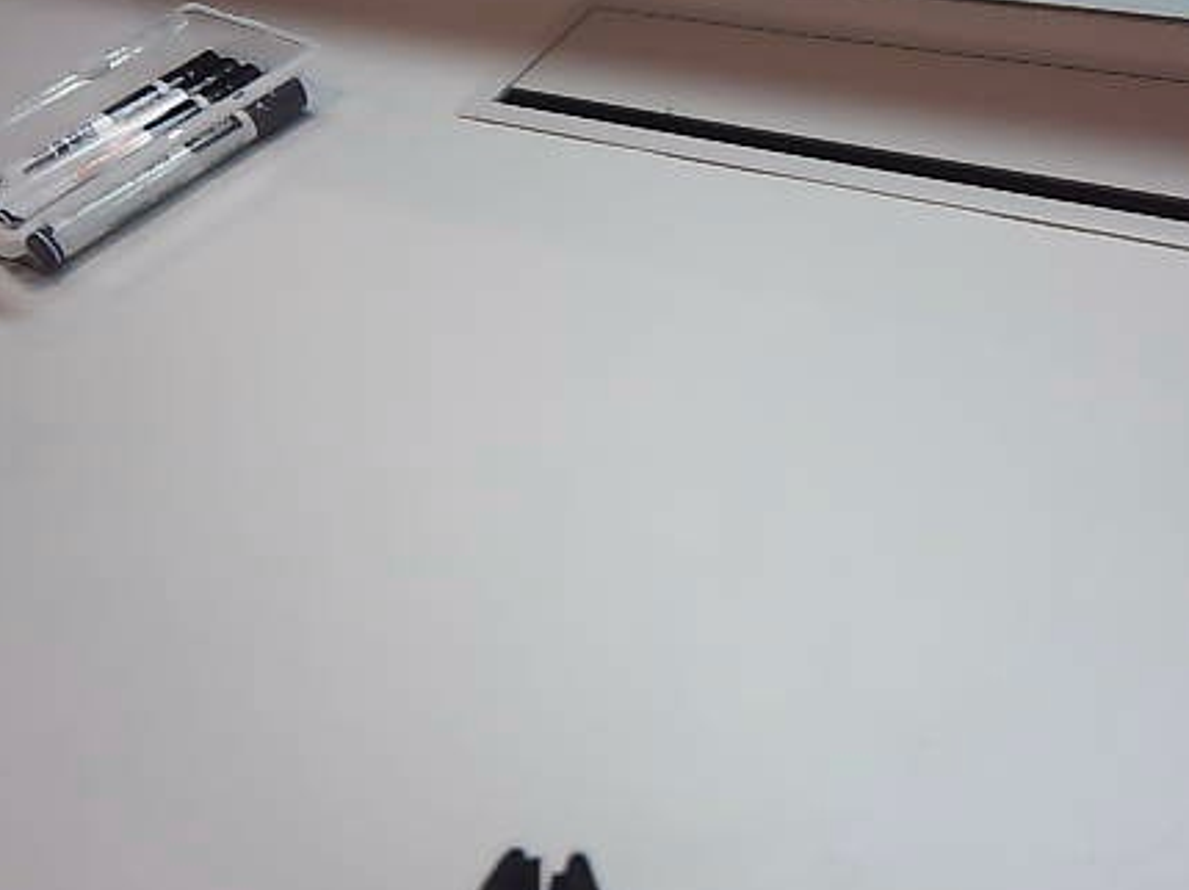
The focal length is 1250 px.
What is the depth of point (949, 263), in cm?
45.7
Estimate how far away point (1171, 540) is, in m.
0.355
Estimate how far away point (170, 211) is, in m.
0.558
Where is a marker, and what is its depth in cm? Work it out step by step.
Position in the image: (250, 125)
Edge pixels: (29, 259), (301, 89)
Apparent size = sqrt((301 - 29)**2 + (259 - 89)**2) = 321 px
Physical size ~ 14.6 cm
Distance from the camera = focal length * physical size / apparent size = 1250 * 14.6 / 321 = 56.9 cm
